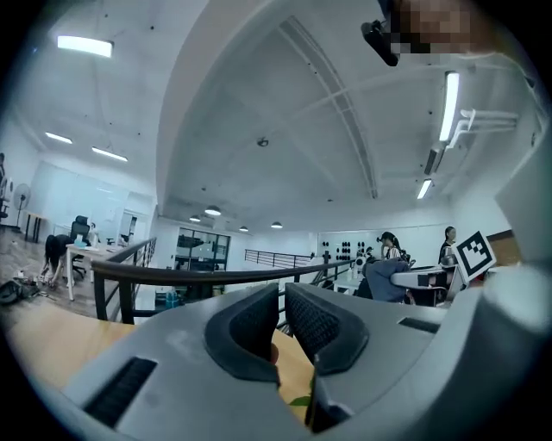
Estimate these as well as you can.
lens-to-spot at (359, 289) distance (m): 0.84
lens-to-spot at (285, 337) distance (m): 0.52
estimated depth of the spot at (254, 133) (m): 2.33
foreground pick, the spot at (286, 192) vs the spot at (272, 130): spot at (272, 130)
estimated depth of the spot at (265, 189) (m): 4.52
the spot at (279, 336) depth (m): 0.52
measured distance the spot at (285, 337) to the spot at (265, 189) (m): 4.37
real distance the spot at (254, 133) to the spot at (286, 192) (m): 2.63
